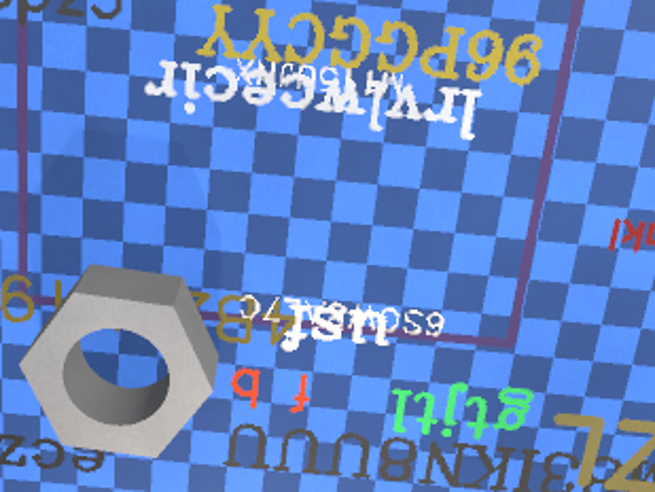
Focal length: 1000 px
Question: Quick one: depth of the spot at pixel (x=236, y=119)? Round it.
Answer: Depth: 23 centimeters.

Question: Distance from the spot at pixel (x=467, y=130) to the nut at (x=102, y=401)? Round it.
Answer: Roughly 11 centimeters in a straight line.

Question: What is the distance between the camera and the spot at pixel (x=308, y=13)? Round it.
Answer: I'd estimate 22 centimeters.

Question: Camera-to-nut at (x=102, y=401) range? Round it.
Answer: 24 centimeters.

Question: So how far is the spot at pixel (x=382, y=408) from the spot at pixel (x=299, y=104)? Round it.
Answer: 8 centimeters or so.

